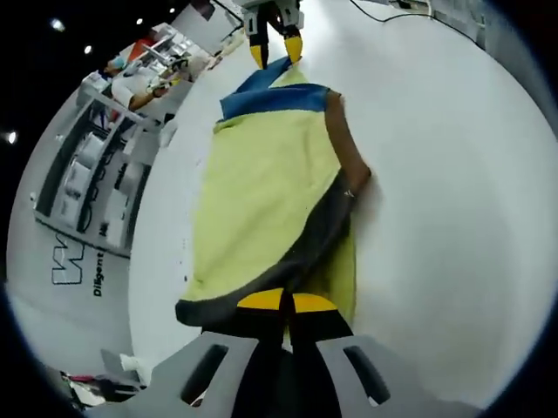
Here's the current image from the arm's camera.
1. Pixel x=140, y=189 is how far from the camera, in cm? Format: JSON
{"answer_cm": 161.8}
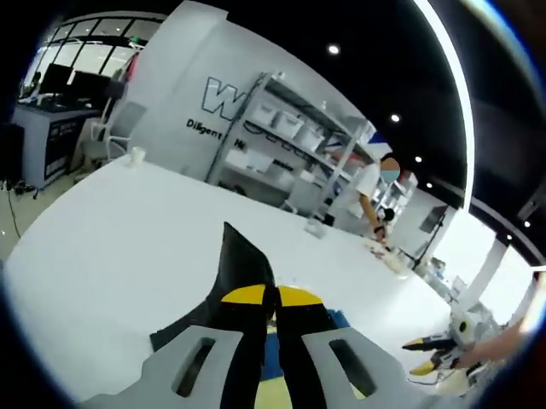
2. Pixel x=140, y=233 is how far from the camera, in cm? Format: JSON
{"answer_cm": 33.3}
